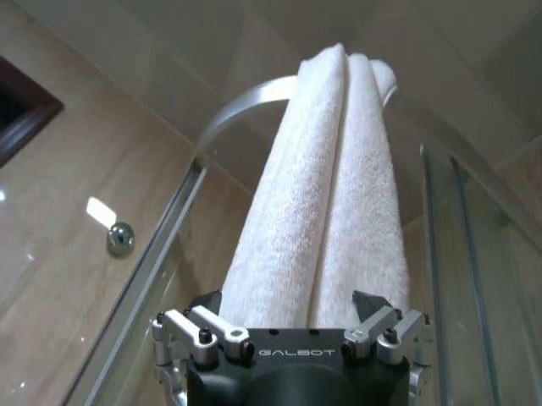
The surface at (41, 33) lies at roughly 1128 mm from the camera.
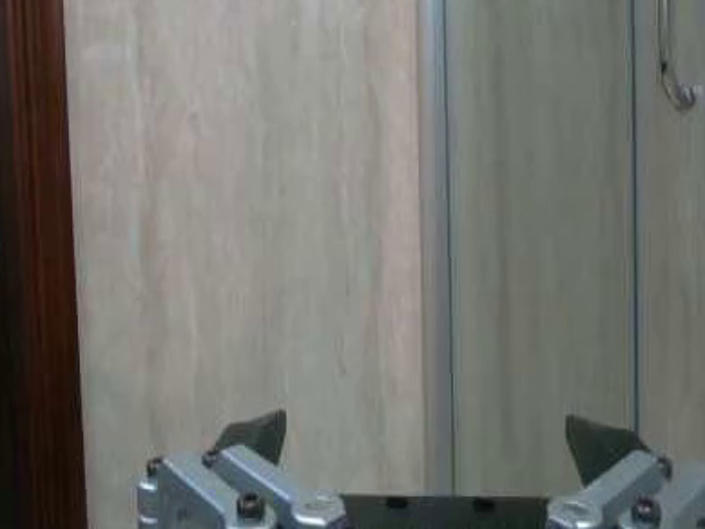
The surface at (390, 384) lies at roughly 925 mm from the camera.
